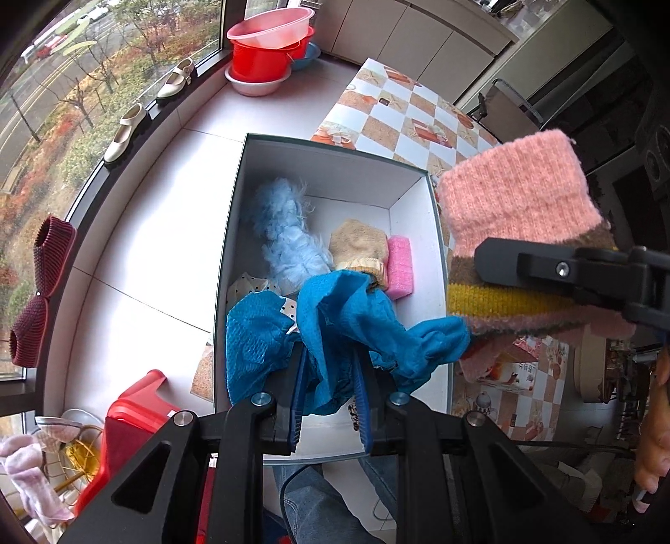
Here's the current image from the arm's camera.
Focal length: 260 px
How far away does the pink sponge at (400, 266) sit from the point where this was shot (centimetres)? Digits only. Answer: 27.9
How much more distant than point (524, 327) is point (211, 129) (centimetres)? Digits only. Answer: 80.3
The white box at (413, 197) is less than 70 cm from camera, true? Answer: Yes.
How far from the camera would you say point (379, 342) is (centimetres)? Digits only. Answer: 9.4
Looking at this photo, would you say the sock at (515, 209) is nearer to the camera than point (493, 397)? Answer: Yes.
